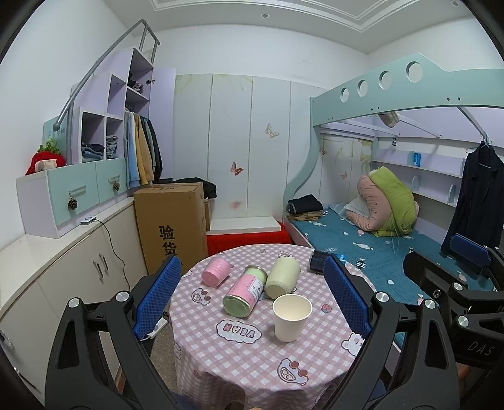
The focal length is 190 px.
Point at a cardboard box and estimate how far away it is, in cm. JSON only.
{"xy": [172, 221], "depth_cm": 117.7}
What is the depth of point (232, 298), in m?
0.384
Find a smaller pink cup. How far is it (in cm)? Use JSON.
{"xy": [216, 271], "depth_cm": 49.7}
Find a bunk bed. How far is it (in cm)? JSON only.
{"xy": [378, 240], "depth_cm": 134.3}
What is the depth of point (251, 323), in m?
0.375
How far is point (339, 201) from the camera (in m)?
2.144
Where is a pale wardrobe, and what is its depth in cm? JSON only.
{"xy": [239, 142], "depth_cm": 183.4}
